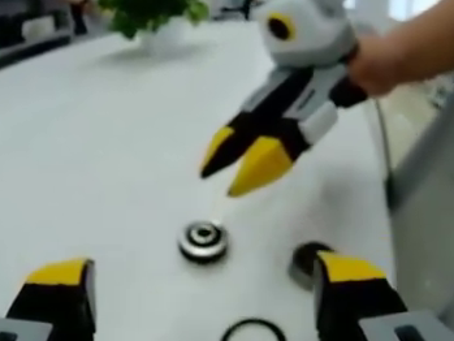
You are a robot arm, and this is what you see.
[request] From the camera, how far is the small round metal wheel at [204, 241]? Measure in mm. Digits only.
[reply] 210
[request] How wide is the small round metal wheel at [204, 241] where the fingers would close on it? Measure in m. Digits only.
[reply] 0.040
